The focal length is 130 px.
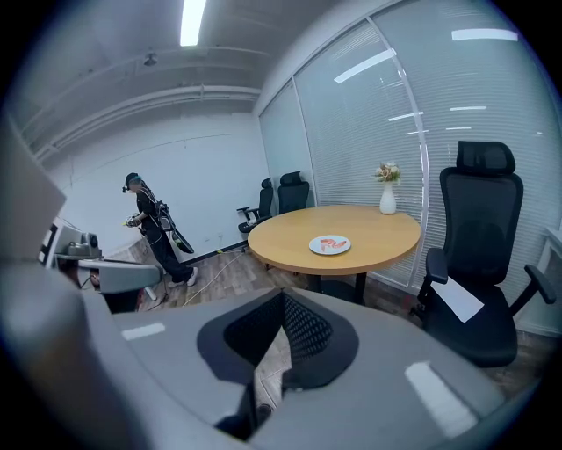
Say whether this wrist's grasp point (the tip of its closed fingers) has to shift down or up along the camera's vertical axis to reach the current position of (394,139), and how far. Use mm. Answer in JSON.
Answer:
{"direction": "up", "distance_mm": 628}

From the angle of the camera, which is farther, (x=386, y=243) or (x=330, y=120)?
(x=330, y=120)

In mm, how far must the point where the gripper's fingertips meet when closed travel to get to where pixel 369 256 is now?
376

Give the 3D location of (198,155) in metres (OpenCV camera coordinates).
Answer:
(-1.415, -1.149, 1.887)

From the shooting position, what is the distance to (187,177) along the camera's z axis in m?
1.87

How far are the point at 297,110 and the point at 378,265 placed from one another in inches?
68.86

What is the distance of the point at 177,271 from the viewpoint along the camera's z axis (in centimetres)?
137.9

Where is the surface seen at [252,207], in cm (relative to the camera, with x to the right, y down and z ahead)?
(-55.7, -27.9, 243.2)

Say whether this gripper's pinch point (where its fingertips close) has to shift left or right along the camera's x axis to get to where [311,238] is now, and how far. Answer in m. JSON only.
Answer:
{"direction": "right", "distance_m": 0.135}

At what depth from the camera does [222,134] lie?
1993mm

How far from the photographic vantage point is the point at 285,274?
57.93 inches

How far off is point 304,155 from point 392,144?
96.4 cm

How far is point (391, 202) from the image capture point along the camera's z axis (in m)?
0.65

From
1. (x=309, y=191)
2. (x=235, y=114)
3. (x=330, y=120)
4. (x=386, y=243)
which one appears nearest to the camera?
(x=386, y=243)

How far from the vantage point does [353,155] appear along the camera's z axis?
972 millimetres

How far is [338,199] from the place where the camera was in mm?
1264

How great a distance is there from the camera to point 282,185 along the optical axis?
1.79 m

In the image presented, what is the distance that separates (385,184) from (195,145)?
8.654ft

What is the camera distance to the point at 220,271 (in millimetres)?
1712

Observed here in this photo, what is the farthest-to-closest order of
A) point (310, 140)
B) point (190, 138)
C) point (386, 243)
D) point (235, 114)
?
point (235, 114) → point (190, 138) → point (310, 140) → point (386, 243)

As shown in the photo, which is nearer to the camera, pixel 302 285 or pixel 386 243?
pixel 386 243

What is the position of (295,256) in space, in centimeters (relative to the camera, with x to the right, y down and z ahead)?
(4.6, 11.6, 44.9)

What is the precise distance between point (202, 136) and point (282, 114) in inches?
56.07

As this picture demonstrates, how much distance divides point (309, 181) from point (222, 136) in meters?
1.80

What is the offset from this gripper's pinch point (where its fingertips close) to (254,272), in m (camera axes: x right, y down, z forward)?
(-0.351, 0.580, 1.509)

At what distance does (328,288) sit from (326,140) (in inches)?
56.18
